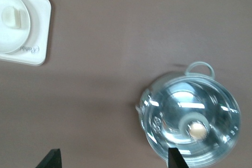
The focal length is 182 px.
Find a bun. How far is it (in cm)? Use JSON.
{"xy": [13, 18], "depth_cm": 56.4}
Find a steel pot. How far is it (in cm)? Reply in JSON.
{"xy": [191, 122], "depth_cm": 41.8}
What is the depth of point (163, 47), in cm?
57.0
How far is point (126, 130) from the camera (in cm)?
61.1
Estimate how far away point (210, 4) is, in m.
0.545
